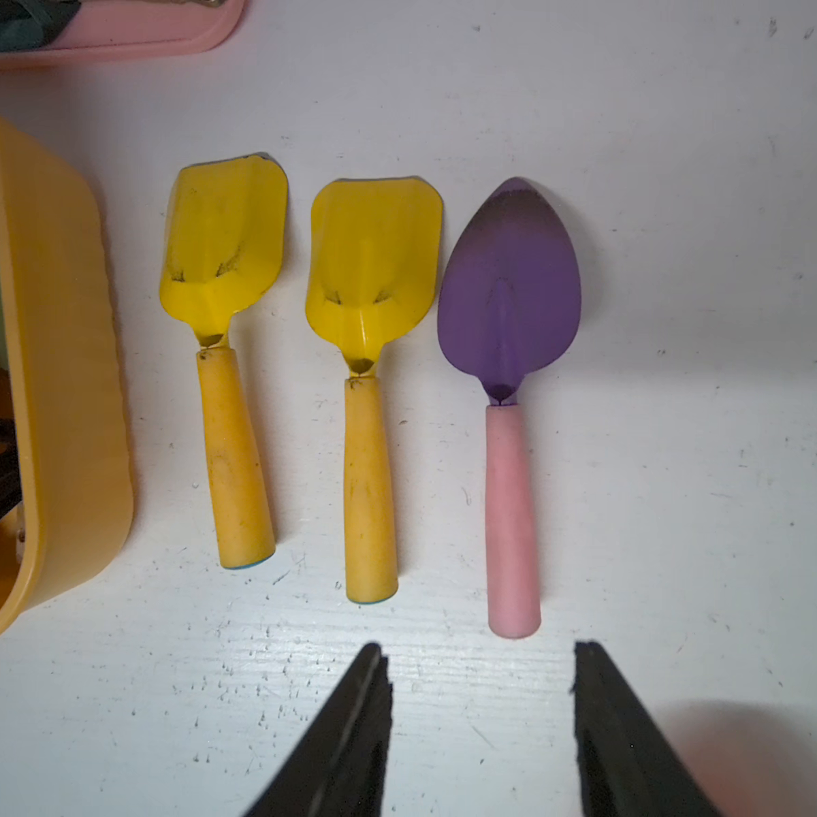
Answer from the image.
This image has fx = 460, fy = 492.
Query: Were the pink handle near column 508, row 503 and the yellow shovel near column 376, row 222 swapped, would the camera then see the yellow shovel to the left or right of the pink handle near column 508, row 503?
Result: right
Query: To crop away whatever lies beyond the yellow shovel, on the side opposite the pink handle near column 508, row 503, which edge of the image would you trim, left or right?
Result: left
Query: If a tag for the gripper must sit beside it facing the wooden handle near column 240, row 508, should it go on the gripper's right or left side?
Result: left
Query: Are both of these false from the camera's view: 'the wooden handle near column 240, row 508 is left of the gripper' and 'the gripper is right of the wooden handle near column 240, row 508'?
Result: no
